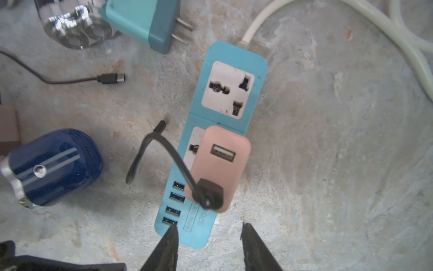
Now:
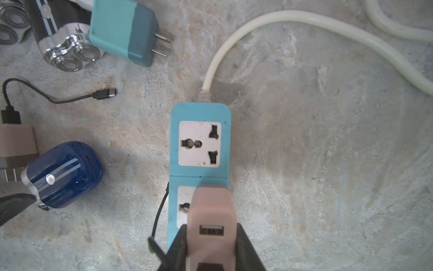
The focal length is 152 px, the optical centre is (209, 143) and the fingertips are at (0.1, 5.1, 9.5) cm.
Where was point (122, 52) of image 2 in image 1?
[142, 32]
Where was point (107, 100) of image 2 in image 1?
[113, 85]
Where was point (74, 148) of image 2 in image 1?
[72, 136]
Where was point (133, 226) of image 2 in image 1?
[133, 228]
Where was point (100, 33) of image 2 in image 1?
[120, 8]
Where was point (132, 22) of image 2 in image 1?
[157, 1]
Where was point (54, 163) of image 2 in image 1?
[46, 153]
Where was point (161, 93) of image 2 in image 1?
[176, 83]
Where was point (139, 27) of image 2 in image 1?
[164, 8]
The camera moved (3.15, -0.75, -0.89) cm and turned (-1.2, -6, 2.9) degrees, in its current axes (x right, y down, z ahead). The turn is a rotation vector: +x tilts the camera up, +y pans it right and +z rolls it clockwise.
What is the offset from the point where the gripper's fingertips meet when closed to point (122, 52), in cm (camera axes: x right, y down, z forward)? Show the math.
In image 1: (142, 32)
Lens distortion: small
With the camera's turn undone = (142, 32) rotated by (1.2, 6, -2.9) degrees = (154, 35)
Shift in x = 154 - 122 = 32 px
Pixels from centre = 154 - 209 = -55 px
Depth = (focal length * move right - pixels from centre * move ahead) / shift = (152 * 3.15 - (-55) * (-0.89)) / 32 = (478.8 - 48.95) / 32 = 429.85 / 32 = 13.4 cm
Right of the camera ≈ -7.7 cm
Down from the camera ≈ -7.5 cm
From the fingertips = (right, down, depth) - fingertips = (-7.7, -7.5, 13.4) - (0.1, 5.1, 9.5) = (-7.8, -12.6, 3.9) cm
Would the fingertips close on that exact spot? no
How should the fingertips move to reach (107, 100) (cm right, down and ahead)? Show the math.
In image 1: (113, 85)
Lens distortion: small
With the camera's turn undone = (113, 85) rotated by (1.2, 6, -2.9) degrees = (131, 89)
Shift in x = 131 - 107 = 24 px
Pixels from centre = 131 - 209 = -78 px
Depth = (focal length * move right - pixels from centre * move ahead) / shift = (152 * 3.15 - (-78) * (-0.89)) / 24 = (478.8 - 69.42) / 24 = 409.38 / 24 = 17.1 cm
Right of the camera ≈ -11.6 cm
Down from the camera ≈ -4.6 cm
From the fingertips = (right, down, depth) - fingertips = (-11.6, -4.6, 17.1) - (0.1, 5.1, 9.5) = (-11.7, -9.7, 7.6) cm
Would the fingertips close on that exact spot? no
